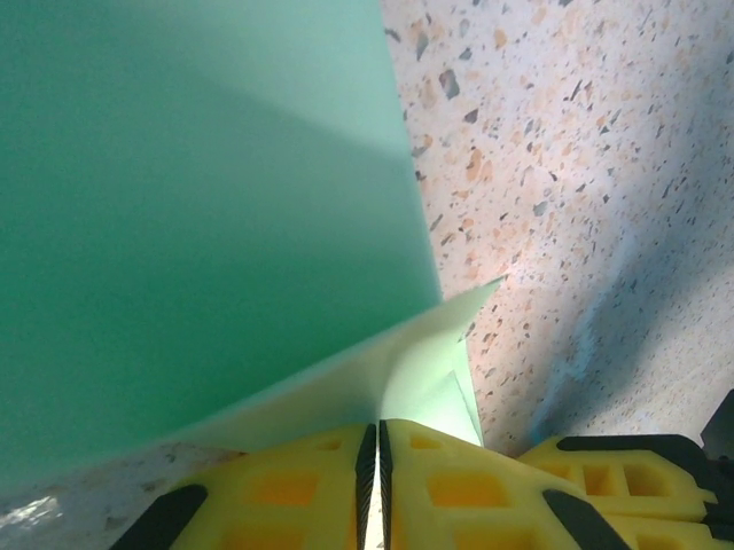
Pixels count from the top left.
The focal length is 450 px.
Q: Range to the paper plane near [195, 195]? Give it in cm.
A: 5.4 cm
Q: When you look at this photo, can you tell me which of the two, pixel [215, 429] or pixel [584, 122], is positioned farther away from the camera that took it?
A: pixel [584, 122]
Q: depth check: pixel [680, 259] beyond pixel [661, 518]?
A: yep
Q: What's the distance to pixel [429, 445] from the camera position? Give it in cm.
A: 7.7 cm
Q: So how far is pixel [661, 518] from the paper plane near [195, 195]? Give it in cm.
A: 13.5 cm
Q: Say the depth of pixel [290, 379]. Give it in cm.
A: 7.5 cm
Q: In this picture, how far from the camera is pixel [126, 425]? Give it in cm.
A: 6.1 cm
